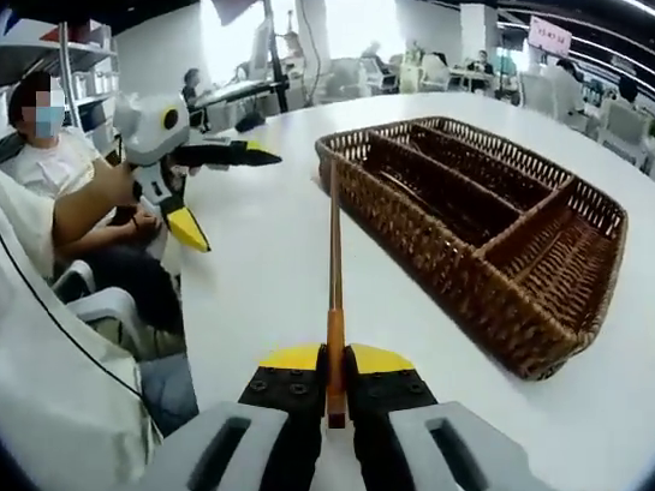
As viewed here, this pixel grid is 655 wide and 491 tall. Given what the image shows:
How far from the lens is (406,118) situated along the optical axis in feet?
1.80

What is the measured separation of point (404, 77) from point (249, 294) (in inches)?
164.13

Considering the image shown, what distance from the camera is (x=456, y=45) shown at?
355.5cm

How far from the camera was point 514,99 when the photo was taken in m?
2.52

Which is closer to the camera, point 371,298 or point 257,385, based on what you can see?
point 257,385

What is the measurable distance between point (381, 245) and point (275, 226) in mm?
115

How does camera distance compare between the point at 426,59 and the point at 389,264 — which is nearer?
the point at 389,264

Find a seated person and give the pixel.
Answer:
(47, 148)

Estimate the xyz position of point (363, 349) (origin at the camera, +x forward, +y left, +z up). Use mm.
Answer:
(103, -15, -45)

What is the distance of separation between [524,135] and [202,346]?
2.492 ft

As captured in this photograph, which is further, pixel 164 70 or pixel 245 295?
pixel 164 70

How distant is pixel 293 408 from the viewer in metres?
0.07

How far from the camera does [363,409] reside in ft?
0.21

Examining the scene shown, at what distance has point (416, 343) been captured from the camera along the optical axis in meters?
0.15

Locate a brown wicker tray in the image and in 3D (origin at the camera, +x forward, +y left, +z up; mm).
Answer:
[480,238], at (208, -143, 6)

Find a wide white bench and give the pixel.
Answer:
(654, 376)

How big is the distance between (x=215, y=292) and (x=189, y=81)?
3.63 m

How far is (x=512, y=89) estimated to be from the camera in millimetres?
2478

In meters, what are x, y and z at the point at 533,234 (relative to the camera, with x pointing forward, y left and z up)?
(0.188, -0.199, 0.008)

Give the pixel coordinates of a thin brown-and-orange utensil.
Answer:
(334,256)

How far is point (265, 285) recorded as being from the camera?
0.21 meters
